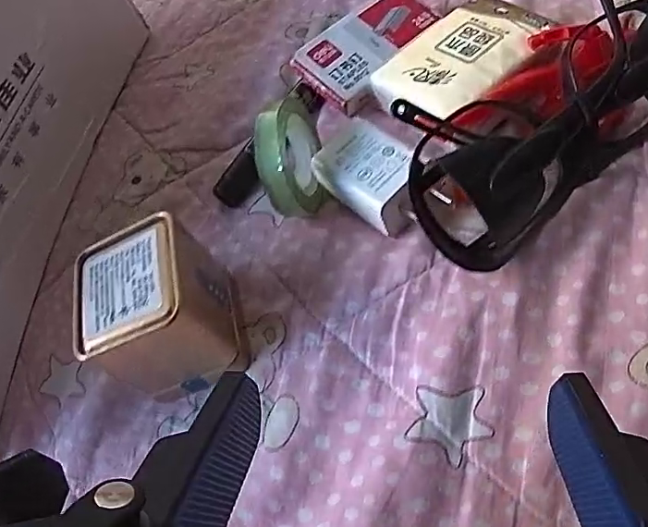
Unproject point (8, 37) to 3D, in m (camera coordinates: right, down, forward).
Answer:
(-0.170, -0.114, 0.249)

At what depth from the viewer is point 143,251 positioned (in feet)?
0.642

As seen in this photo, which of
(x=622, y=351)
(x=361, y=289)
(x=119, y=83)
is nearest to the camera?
(x=622, y=351)

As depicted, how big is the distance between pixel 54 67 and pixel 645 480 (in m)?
0.326

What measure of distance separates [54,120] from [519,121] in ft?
0.797

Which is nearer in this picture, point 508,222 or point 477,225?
point 508,222

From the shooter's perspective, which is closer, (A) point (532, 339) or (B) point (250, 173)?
(A) point (532, 339)

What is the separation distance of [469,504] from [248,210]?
15.4cm

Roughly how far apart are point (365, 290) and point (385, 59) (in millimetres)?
111

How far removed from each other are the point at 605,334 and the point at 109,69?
0.316 m

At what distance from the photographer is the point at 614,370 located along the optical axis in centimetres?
16.5

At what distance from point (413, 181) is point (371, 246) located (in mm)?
35

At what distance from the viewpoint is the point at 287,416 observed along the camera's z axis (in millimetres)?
198

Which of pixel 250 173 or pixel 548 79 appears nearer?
pixel 548 79

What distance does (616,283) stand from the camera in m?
0.179

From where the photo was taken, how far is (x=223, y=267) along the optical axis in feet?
0.757

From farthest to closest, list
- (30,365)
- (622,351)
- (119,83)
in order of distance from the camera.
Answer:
1. (119,83)
2. (30,365)
3. (622,351)

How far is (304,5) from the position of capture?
1.032ft

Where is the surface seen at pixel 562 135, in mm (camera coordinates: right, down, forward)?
(82, -44, 180)

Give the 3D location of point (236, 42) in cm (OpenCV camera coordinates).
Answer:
(-5.6, -13.1, 32.2)

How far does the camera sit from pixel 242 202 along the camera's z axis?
256 millimetres

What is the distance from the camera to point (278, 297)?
22.4cm

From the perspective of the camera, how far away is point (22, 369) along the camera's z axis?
25.6cm
